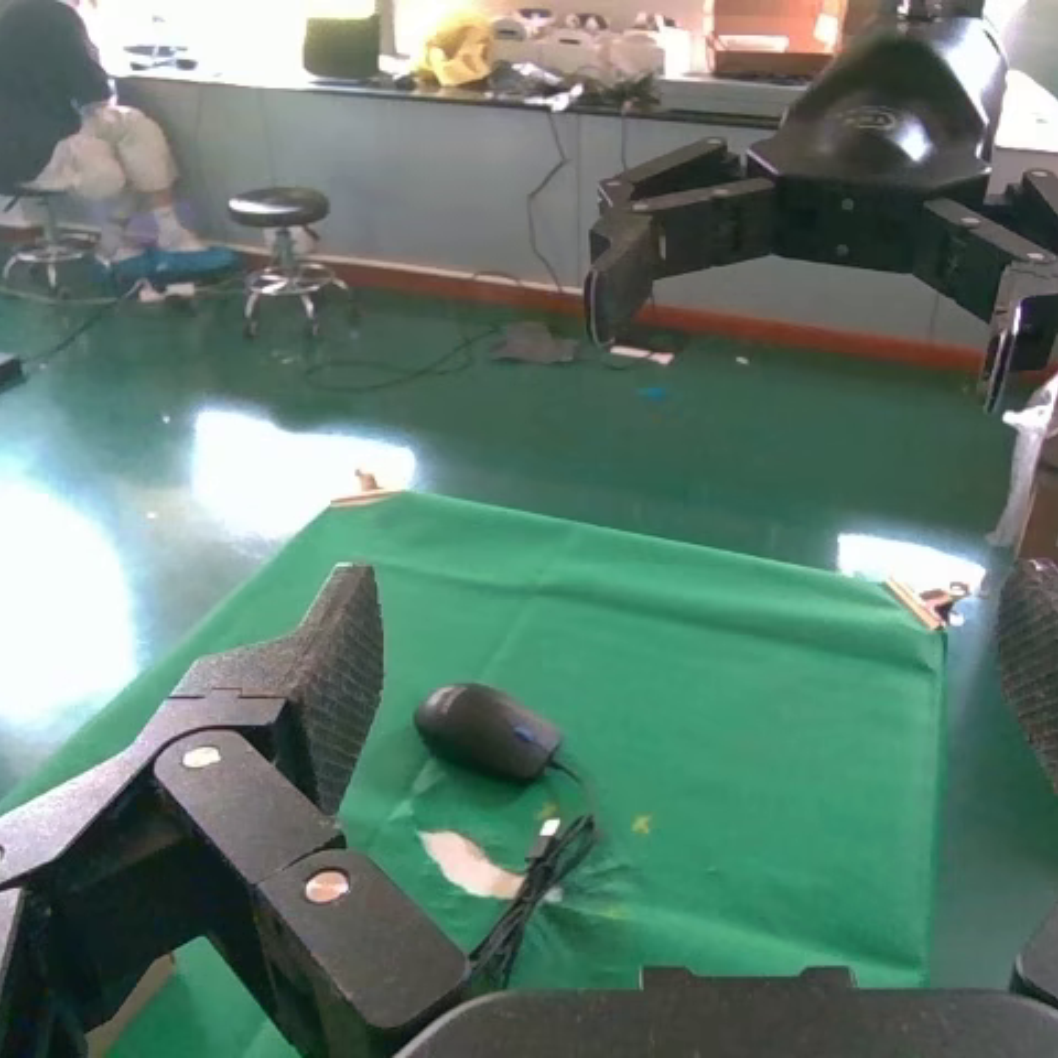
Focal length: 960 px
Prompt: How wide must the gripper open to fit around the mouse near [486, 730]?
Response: roughly 0.058 metres

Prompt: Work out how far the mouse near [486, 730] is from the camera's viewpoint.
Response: That's 0.667 metres.

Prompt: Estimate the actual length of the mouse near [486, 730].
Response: It's 0.106 metres long.

